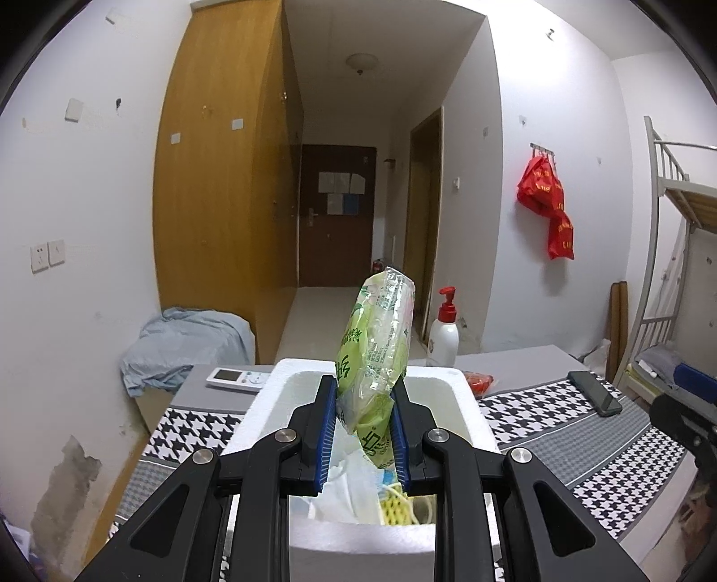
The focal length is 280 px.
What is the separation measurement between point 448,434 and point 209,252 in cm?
145.3

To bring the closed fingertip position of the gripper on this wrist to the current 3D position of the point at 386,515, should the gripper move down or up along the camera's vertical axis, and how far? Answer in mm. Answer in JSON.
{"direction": "down", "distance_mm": 138}

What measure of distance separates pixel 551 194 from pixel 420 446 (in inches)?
62.86

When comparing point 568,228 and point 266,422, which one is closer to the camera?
point 266,422

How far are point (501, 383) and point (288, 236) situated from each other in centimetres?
262.4

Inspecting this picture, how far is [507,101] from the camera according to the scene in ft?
3.42

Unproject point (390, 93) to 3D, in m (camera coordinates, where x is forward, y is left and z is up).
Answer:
(2.415, -0.343, 2.498)

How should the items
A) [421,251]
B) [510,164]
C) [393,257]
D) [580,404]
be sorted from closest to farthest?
[580,404], [510,164], [421,251], [393,257]

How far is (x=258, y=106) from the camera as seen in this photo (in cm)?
102.8

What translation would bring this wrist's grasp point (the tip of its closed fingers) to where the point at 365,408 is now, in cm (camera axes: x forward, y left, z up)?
(-3.1, -0.2, -0.2)

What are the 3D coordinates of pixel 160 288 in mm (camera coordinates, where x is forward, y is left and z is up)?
(1259, 1128, 134)

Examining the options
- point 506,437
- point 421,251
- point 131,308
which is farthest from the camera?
point 421,251

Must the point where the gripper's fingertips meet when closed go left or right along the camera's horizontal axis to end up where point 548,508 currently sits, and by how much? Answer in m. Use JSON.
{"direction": "right", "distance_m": 0.050}

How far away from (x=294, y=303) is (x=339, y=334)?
98.2 centimetres

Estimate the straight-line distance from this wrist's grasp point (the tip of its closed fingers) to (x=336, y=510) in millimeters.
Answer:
165

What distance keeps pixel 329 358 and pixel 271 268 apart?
31.56 inches

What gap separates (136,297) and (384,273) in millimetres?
1433

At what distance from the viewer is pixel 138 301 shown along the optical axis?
3.456 feet

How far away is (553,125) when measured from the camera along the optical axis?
1100 millimetres

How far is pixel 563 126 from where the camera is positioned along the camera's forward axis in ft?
3.62

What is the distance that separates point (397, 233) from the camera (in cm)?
317.6

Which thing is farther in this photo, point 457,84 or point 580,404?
point 457,84

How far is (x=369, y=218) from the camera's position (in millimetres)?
3766

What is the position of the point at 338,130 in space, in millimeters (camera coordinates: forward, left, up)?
(3267, 315, 2537)

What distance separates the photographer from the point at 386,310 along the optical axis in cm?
12.7

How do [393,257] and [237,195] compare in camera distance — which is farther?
[393,257]

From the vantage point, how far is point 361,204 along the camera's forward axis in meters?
3.68
